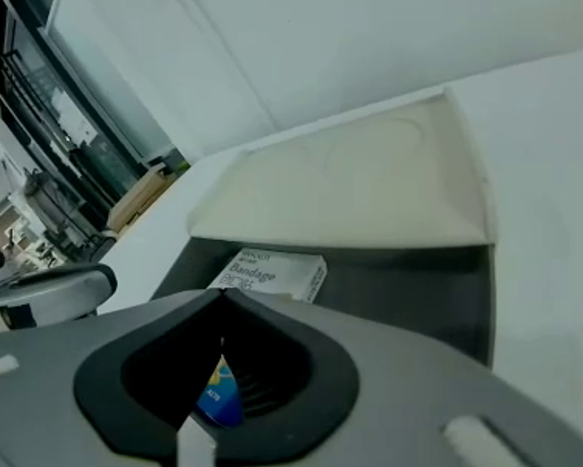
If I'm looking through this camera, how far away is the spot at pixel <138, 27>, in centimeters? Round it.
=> 38 cm.
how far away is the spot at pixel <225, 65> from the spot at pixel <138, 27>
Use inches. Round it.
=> 12 in.
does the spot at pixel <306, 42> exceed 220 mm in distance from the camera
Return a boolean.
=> True
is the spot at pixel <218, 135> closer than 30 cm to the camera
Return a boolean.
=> False
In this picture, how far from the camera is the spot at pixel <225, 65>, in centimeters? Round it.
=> 46 cm.
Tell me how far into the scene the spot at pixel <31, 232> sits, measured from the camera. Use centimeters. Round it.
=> 241 cm.
